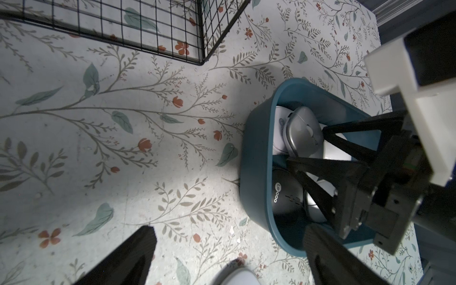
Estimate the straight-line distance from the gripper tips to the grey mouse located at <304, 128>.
Roughly 154 mm.
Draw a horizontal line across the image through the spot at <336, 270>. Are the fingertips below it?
No.
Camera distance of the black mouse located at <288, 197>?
Close to 187 mm.
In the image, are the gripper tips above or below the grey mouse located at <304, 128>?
The gripper tips appear below the grey mouse located at <304, 128> in the image.
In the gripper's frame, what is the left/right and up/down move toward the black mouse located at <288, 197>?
It's 72 mm right and 50 mm down.
